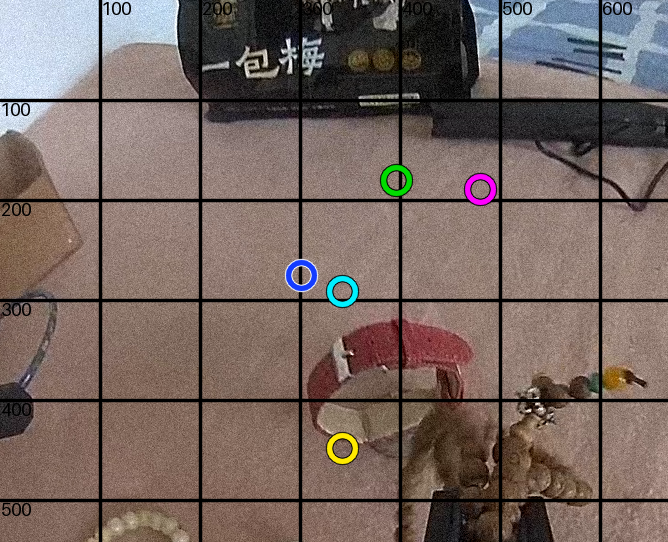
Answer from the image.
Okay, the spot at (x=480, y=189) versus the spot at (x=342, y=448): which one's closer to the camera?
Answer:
The spot at (x=342, y=448) is closest.
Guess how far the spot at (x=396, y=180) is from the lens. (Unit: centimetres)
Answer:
I'd estimate 35.5 cm.
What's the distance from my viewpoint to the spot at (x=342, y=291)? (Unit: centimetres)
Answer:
Approximately 29.0 cm.
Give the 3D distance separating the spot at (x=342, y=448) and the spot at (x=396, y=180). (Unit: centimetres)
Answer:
I'd say 19.0 cm.
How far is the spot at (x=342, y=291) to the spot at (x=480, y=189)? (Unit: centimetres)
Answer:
It's about 11.2 cm.
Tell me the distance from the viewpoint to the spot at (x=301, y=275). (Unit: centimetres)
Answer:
The spot at (x=301, y=275) sits about 30.6 cm away.
